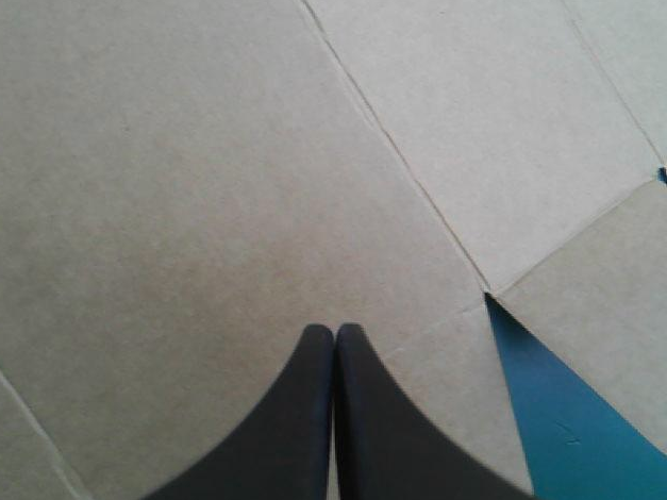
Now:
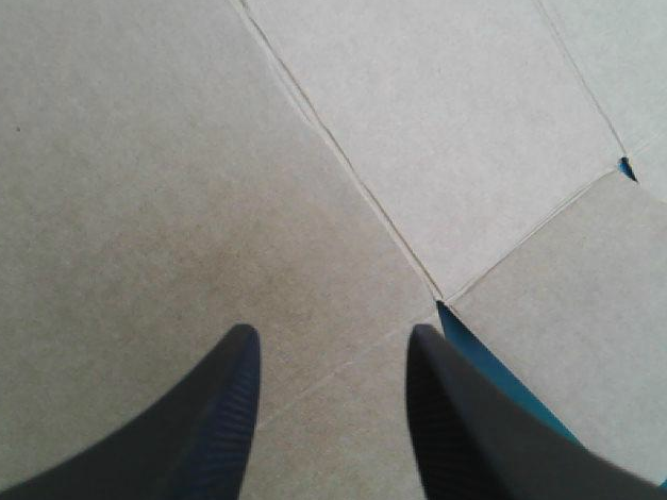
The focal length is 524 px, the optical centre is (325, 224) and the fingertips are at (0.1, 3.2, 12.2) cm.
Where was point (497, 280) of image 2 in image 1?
[542, 275]
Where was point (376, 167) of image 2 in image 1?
[429, 167]
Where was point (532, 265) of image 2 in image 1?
[576, 262]
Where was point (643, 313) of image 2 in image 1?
out of view
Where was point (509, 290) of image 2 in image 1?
[554, 284]
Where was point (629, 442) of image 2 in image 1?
out of view
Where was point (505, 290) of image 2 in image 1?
[551, 284]
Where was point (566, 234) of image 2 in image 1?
[608, 234]
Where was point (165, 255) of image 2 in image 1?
[240, 242]
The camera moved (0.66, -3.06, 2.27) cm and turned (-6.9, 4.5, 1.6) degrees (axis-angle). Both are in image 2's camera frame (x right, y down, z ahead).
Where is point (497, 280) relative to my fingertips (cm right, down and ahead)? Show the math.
Match in image 1: (542, 275)
Lens distortion: small
Corrected for the turn = (542, 275) rotated by (6.9, -4.5, -1.6) degrees = (495, 206)
Shift in y = 206 - 280 = -74 px
Pixels from centre = 206 - 224 = -18 px
Depth = (focal length * move down - pixels from centre * move ahead) / shift = (524 * (-3.06) - (-18) * 2.27) / (-74) = (-1603.44 - (-40.86)) / (-74) = -1562.58 / (-74) = 21.1 cm
Right of the camera = (x - centre x) * depth / focal length = (497 - 325) * 21.1 / 524 = 6.9 cm
Down from the camera = (y - centre y) * depth / focal length = (280 - 224) * 21.1 / 524 = 2.3 cm
Offset = (right, down, depth) - fingertips = (6.9, 2.3, 21.1) - (0.1, 3.2, 12.2) = (6.8, -0.9, 8.9) cm
Between the fingers? no
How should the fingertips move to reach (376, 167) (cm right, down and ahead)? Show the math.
Match in image 1: (429, 167)
Lens distortion: small
Corrected for the turn = (429, 167) rotated by (6.9, -4.5, -1.6) degrees = (386, 101)
Shift in y = 101 - 167 = -66 px
Pixels from centre = 101 - 224 = -123 px
Depth = (focal length * move down - pixels from centre * move ahead) / shift = (524 * (-3.06) - (-123) * 2.27) / (-66) = (-1603.44 - (-279.21)) / (-66) = -1324.23 / (-66) = 20.1 cm
Right of the camera = (x - centre x) * depth / focal length = (376 - 325) * 20.1 / 524 = 2.0 cm
Down from the camera = (y - centre y) * depth / focal length = (167 - 224) * 20.1 / 524 = -2.2 cm
Offset = (right, down, depth) - fingertips = (2.0, -2.2, 20.1) - (0.1, 3.2, 12.2) = (1.9, -5.4, 7.9) cm
Between the fingers? no
